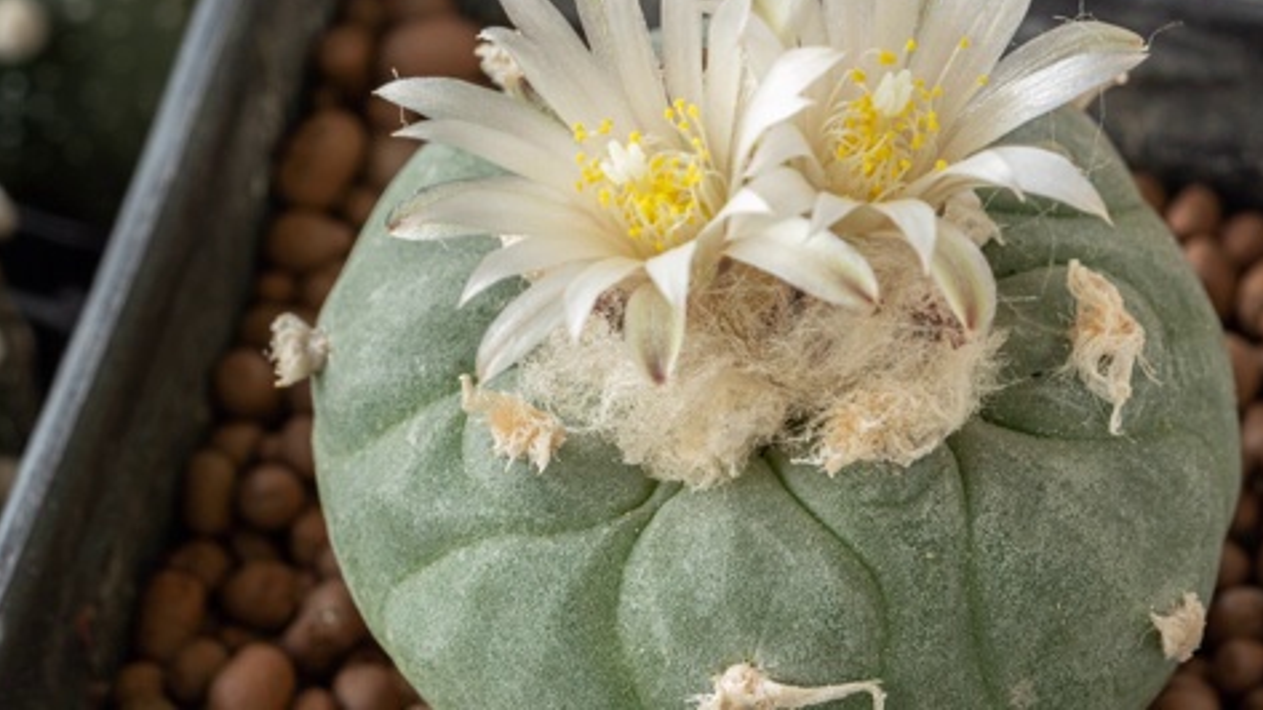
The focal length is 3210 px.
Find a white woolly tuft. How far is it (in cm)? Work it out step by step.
Position in the image: (775, 380)
Opposite edges: (524, 396), (994, 359)
Apparent span = sqrt((994 - 524)^2 + (396 - 359)^2) = 471 px
Actual span ≈ 3.2 cm
Distance = focal length * actual span / apparent span = 3210 * 3.2 / 471 = 21.8 cm
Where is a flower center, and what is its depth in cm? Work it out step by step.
Position in the image: (650, 180)
Opposite edges: (575, 140), (714, 214)
Apparent span = sqrt((714 - 575)^2 + (214 - 140)^2) = 157 px
Actual span ≈ 1.0 cm
Distance = focal length * actual span / apparent span = 3210 * 1.0 / 157 = 20.4 cm
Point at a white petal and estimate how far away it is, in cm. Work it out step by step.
Position in the image: (492, 212)
Opposite edges: (391, 214), (602, 225)
Apparent span = sqrt((602 - 391)^2 + (225 - 214)^2) = 211 px
Actual span ≈ 1.4 cm
Distance = focal length * actual span / apparent span = 3210 * 1.4 / 211 = 21.3 cm
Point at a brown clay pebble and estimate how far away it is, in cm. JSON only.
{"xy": [431, 49], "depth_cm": 30.7}
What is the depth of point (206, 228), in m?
0.287
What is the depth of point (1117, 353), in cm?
21.7
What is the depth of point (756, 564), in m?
0.215
